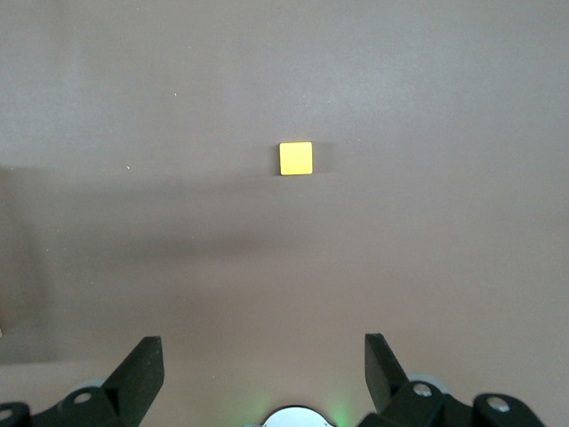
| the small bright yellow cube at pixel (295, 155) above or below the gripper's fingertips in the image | Above |
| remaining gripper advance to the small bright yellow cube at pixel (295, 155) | 40.5 cm |
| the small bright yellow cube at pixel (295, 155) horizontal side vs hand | Right |
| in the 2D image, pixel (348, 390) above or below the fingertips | Below |
